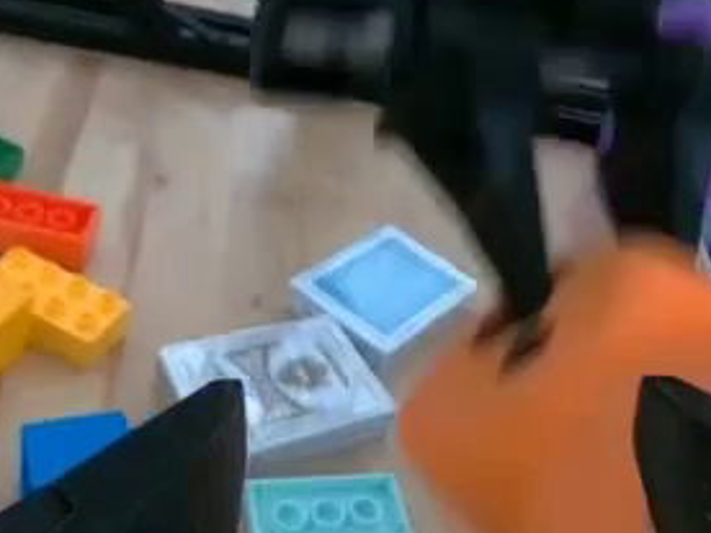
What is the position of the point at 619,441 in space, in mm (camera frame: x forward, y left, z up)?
(172, -54, -36)

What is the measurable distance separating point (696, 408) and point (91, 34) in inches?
22.80

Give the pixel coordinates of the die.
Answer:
[622, 444]

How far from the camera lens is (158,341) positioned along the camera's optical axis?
399 mm

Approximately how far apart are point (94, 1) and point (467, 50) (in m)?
0.482

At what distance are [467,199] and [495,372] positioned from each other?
0.059 m

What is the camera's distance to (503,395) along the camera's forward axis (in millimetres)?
182

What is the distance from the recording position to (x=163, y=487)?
74 millimetres

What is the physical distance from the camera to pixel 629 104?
0.257 m

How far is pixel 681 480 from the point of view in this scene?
0.092 meters

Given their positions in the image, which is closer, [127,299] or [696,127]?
[696,127]

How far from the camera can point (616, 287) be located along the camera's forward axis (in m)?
0.183

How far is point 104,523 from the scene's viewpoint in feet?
0.217

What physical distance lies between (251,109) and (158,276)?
20.1cm

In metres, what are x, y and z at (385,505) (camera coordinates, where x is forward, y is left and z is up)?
(0.345, -0.012, -0.099)

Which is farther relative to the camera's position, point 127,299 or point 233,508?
point 127,299

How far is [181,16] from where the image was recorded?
0.604 m

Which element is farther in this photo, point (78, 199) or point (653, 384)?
point (78, 199)
